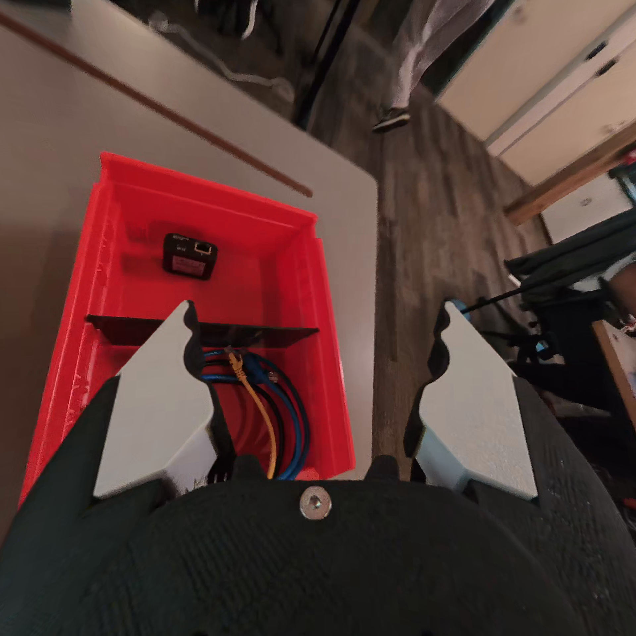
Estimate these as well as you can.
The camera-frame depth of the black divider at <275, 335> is 290 mm.
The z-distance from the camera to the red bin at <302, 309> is 328 mm.
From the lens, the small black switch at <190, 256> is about 287 mm away.
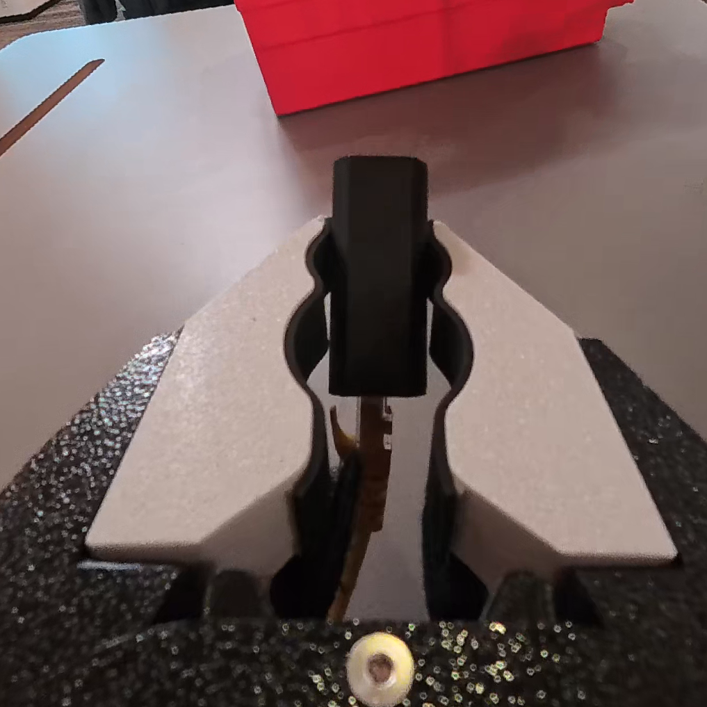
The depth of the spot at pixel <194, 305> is 271 mm.
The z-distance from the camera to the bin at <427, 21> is 366 mm.
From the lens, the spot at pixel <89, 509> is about 71 mm away.
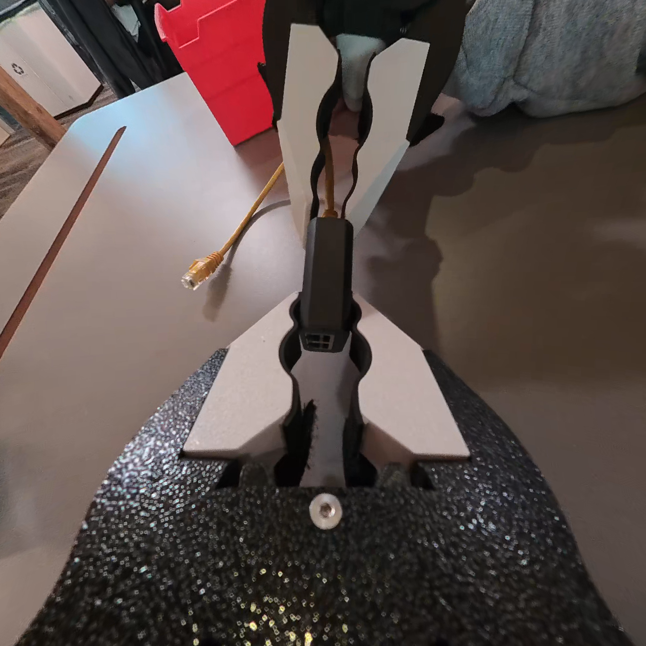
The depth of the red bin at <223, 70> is 268 mm.
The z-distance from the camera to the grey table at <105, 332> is 232 mm.
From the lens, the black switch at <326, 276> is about 111 mm away.
